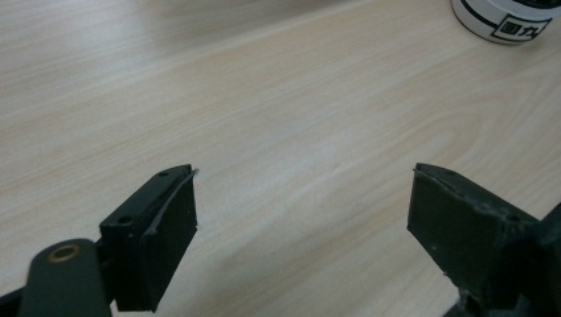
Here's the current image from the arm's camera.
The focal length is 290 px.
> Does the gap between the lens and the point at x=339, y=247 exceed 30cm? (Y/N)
N
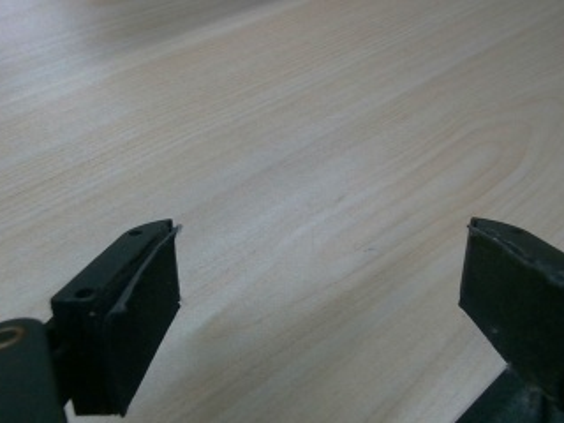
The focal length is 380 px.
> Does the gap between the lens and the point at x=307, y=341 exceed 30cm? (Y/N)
N
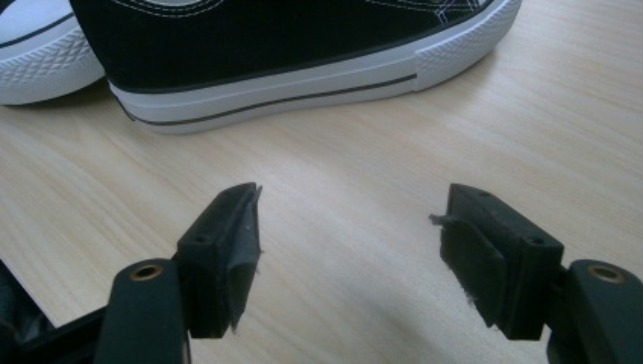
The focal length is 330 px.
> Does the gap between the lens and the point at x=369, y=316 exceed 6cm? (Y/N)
Y
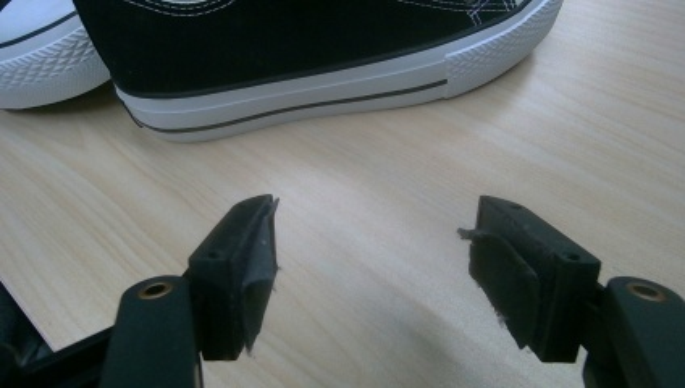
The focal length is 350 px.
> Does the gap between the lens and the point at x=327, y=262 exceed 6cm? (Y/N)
Y
